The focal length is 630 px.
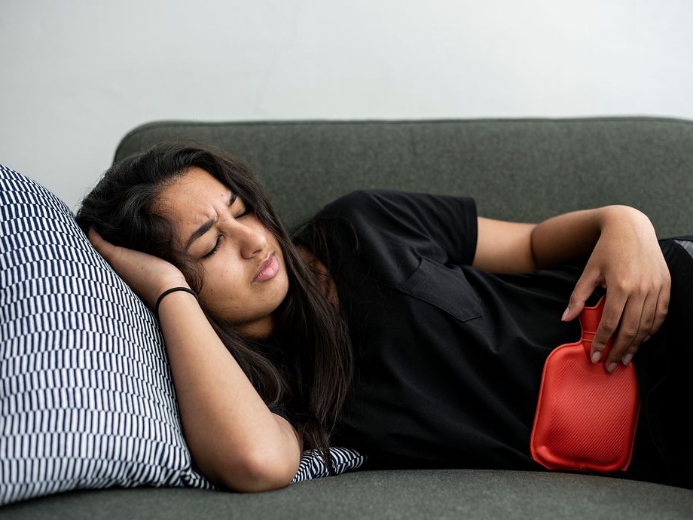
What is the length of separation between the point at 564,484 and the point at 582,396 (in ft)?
0.62

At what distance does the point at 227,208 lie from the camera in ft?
3.51

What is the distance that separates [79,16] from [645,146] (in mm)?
1440

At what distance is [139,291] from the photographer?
1028mm

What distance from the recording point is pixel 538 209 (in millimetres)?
1371

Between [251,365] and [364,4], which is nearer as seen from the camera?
[251,365]

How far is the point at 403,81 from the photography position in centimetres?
174

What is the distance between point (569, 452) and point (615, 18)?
4.21ft

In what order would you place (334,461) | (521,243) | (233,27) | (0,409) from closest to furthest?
(0,409)
(334,461)
(521,243)
(233,27)

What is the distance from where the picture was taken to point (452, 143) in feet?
4.61

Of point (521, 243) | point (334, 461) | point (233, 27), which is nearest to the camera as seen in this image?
point (334, 461)

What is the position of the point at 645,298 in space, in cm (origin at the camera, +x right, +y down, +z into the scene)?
(49, 6, 103)

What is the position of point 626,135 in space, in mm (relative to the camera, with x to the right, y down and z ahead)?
(617, -275, 1386)

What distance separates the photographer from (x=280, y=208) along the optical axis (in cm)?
137

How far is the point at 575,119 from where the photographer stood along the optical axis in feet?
4.72

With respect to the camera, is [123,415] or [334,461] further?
[334,461]

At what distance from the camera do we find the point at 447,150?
4.61 ft

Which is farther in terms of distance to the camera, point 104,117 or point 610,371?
point 104,117

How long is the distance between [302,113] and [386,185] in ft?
1.56

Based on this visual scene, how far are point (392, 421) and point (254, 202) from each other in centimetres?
45

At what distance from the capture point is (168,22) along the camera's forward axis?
1.68m

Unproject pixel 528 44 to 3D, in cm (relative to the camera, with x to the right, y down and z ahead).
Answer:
(50, -60, 173)
